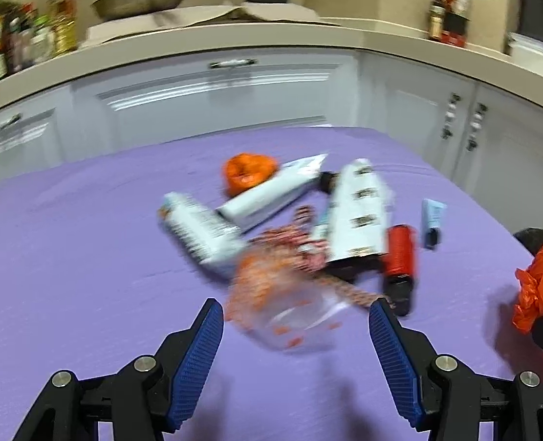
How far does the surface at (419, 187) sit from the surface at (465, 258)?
Roughly 11.7 centimeters.

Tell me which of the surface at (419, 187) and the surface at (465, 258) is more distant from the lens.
The surface at (419, 187) is farther.

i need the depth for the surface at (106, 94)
It's 58.4 centimeters away.

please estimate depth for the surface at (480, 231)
24.6 centimeters from the camera.

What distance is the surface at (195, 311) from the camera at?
18.8 centimeters or so.

